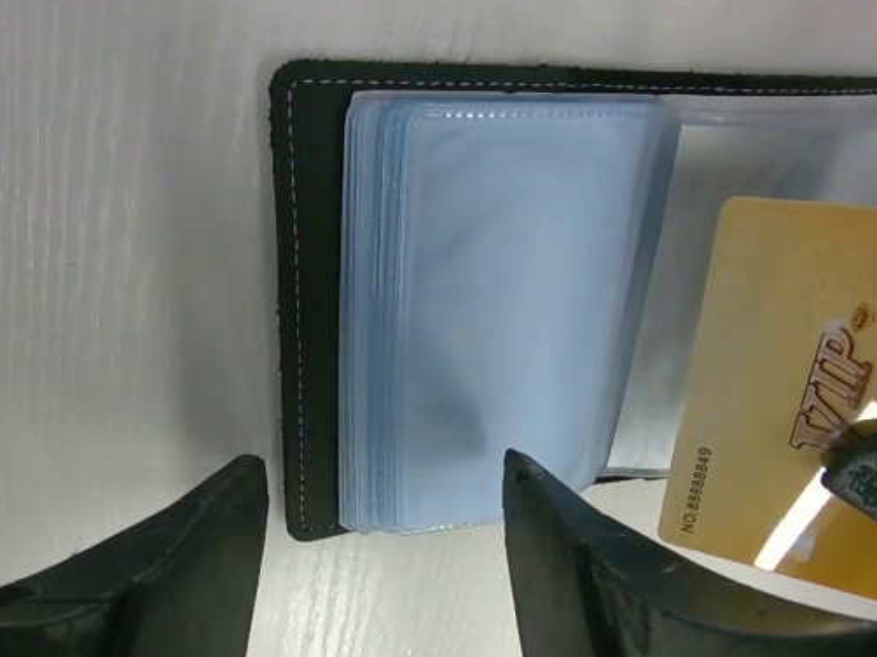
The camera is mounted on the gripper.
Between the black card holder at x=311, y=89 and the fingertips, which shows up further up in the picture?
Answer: The black card holder at x=311, y=89.
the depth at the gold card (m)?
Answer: 0.136 m.
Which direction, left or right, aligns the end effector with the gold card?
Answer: Right.
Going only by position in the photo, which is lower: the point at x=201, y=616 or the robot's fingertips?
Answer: The point at x=201, y=616.
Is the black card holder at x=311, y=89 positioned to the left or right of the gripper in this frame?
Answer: Left.
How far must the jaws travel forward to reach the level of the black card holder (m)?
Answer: 0.035 m.
